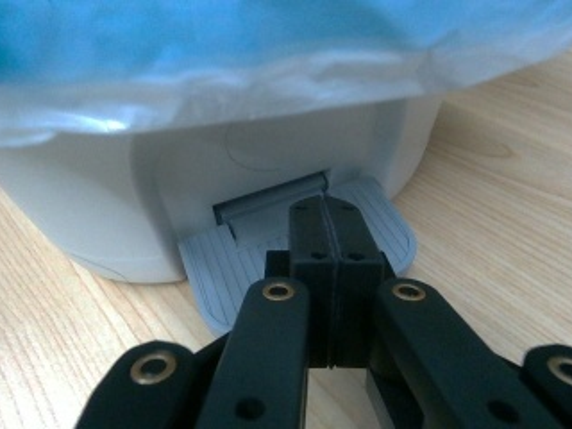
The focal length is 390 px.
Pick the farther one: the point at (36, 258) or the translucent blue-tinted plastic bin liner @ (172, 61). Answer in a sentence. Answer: Given the point at (36, 258) and the translucent blue-tinted plastic bin liner @ (172, 61), the farther one from the lens is the point at (36, 258).
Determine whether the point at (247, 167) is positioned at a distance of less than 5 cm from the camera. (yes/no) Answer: no
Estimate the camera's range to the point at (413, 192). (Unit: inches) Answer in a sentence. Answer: In camera coordinates, the point at (413, 192) has a depth of 6.4 in.
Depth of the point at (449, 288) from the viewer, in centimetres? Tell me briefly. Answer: The depth of the point at (449, 288) is 13.1 cm.
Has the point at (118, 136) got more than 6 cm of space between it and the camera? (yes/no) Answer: yes
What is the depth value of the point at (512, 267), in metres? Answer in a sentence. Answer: The distance between the lens and the point at (512, 267) is 0.136 m.
